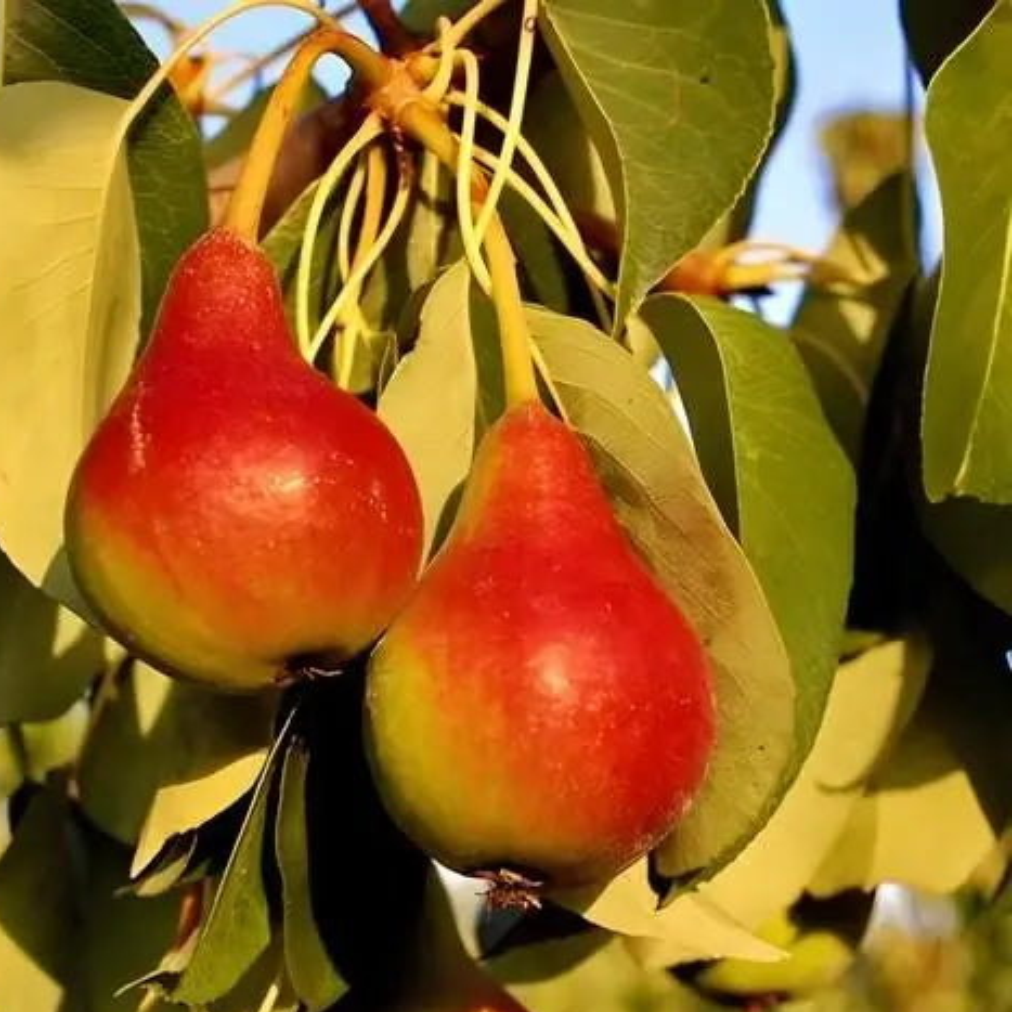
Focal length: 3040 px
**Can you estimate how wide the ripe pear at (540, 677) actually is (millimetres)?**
57 millimeters or so.

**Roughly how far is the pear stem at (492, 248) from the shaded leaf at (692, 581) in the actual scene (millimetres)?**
Somewhere around 79 millimeters.

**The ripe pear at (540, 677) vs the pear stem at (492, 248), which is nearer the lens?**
The ripe pear is closer.

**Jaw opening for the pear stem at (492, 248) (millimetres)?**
I'd estimate 5 millimeters.

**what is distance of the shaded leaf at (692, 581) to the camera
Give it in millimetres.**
553 millimeters.

